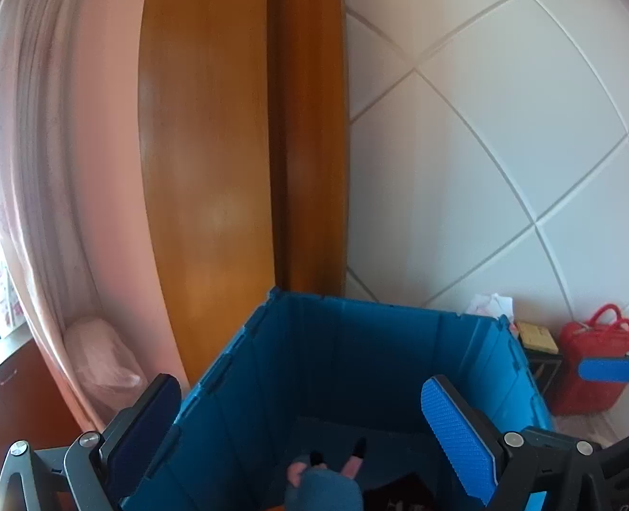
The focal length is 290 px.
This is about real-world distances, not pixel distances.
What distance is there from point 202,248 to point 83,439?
1.743ft

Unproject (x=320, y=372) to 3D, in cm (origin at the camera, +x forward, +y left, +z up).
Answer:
(51.5, -1.2, -21.6)

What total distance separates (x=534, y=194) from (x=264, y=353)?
0.624 m

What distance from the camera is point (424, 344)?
1.480 ft

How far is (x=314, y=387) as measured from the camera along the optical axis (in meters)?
0.528

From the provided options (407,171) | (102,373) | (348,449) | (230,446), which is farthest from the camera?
(102,373)

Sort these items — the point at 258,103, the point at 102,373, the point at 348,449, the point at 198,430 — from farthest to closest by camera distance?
the point at 102,373, the point at 348,449, the point at 258,103, the point at 198,430

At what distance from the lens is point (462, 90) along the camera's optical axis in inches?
18.58

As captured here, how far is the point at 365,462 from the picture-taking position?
0.449 m

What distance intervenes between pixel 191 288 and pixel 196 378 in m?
0.299

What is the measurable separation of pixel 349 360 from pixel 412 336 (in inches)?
4.76

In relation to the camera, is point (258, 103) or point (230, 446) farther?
point (258, 103)

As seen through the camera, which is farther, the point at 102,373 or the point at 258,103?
the point at 102,373

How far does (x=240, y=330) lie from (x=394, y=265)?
0.389m

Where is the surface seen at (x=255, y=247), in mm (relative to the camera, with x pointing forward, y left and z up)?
(526, 107, 16)

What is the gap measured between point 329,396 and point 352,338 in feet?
0.477

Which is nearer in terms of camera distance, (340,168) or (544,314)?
(340,168)

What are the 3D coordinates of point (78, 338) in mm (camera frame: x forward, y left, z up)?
(748, 822, -262)

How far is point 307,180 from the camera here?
51.2cm

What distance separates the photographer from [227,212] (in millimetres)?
516

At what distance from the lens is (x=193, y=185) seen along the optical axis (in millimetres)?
512

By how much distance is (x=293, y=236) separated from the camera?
1.834ft

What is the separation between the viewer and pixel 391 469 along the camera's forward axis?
43.0 centimetres
